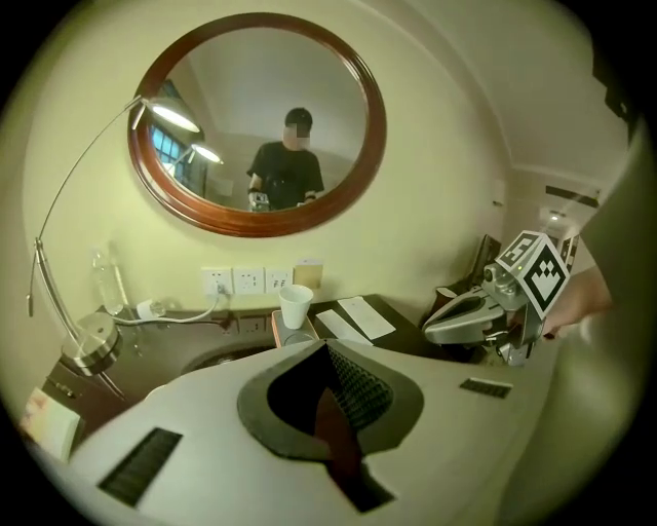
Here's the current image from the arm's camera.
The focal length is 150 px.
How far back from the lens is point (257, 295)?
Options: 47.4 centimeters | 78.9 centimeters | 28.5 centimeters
47.4 centimeters
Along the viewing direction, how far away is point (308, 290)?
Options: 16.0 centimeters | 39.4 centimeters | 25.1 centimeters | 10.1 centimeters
39.4 centimeters
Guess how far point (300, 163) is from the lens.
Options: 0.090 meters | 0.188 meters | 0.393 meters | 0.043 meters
0.393 meters
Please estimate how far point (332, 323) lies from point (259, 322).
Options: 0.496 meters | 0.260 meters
0.260 meters
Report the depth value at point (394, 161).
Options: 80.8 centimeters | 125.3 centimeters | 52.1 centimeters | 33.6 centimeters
52.1 centimeters
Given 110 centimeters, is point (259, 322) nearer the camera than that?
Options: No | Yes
Yes
